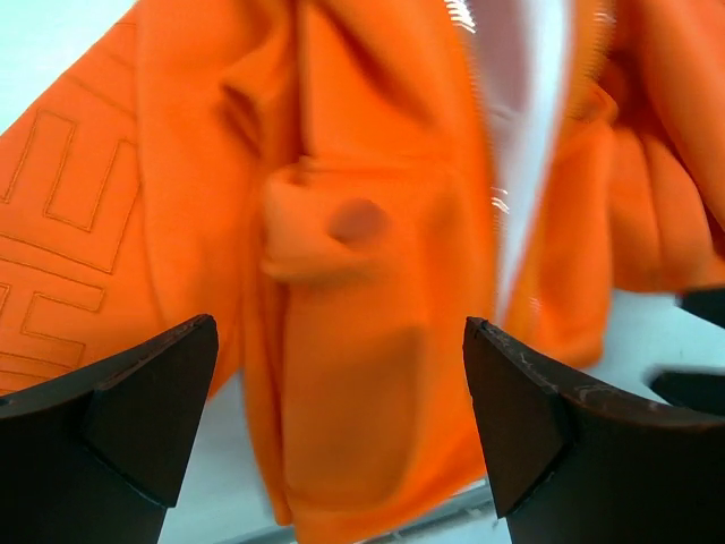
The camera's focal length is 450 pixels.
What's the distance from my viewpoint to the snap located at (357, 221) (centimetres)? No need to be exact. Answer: The range from the camera to the snap located at (357, 221) is 22 cm.
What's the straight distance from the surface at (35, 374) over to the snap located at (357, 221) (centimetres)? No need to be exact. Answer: Taking depth into account, the surface at (35, 374) and the snap located at (357, 221) are 19 cm apart.
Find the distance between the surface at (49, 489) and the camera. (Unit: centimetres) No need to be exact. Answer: From the lens, the surface at (49, 489) is about 7 cm away.
